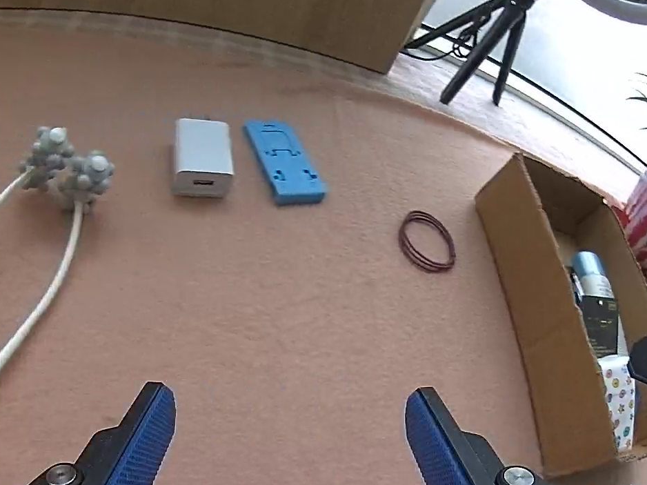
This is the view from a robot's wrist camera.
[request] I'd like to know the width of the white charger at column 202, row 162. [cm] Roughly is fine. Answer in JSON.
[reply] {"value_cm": 3}
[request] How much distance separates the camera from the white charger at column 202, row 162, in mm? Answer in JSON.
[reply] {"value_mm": 235}
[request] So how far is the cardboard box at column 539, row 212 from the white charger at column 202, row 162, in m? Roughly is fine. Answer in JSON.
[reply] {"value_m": 0.24}
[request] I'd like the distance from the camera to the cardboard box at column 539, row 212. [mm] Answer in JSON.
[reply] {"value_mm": 271}
